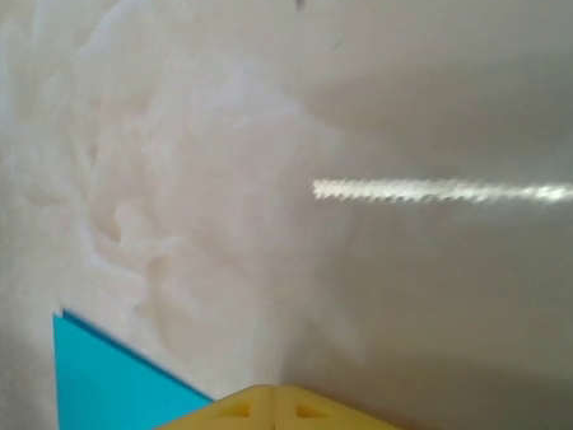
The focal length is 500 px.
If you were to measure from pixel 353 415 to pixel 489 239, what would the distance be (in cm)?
3.4

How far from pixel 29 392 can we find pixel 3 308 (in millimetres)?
30

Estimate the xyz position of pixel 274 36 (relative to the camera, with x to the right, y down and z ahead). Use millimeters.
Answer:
(-2, -31, 86)

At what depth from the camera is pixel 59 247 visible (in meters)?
0.139

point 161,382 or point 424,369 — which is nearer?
point 424,369

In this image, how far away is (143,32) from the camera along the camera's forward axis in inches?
4.22

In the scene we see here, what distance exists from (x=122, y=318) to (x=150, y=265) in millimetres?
20

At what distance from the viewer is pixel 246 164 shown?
9.3 centimetres

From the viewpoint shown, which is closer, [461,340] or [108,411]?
[461,340]

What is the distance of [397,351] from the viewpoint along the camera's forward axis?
0.078 metres

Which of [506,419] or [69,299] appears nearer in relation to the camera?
[506,419]

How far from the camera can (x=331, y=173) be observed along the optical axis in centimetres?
8.2

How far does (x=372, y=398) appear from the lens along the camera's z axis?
81mm

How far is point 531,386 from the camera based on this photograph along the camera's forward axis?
2.60 inches

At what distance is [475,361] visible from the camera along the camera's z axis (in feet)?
0.231

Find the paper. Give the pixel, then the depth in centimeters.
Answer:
(102, 401), 13.3 centimeters

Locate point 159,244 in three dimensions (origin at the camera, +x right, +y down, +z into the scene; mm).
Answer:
(-28, 7, 111)
